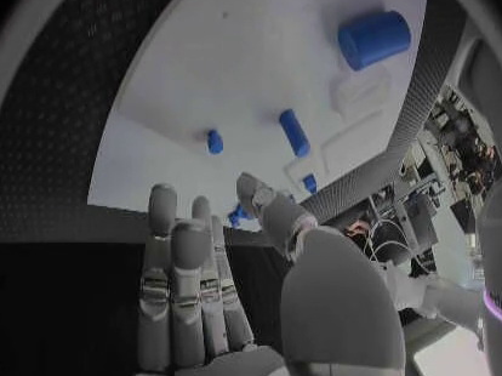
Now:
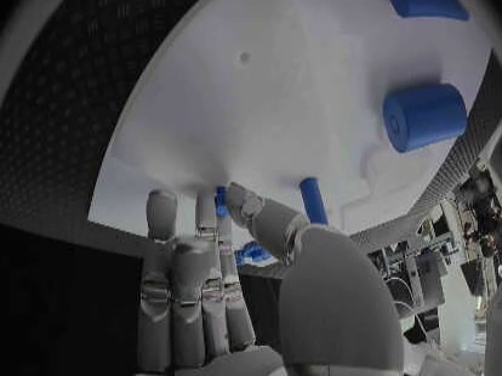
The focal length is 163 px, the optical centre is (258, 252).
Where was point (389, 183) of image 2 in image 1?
[361, 114]
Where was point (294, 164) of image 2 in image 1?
[271, 101]
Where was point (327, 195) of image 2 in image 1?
[306, 133]
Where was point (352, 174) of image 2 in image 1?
[324, 107]
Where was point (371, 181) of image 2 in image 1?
[343, 113]
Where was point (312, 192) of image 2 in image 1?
[291, 124]
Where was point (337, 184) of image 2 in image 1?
[313, 120]
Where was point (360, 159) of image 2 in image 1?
[329, 91]
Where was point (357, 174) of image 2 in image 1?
[328, 106]
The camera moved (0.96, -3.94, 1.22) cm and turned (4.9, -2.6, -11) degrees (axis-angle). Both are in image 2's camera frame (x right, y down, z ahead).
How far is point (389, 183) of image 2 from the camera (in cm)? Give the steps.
Match in image 1: (361, 114)
Lens distortion: too large to triangulate
Depth by eye ≈ 16.1 cm
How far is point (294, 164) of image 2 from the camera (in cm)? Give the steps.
Match in image 1: (271, 101)
Lens distortion: too large to triangulate
Depth by eye ≈ 12.0 cm
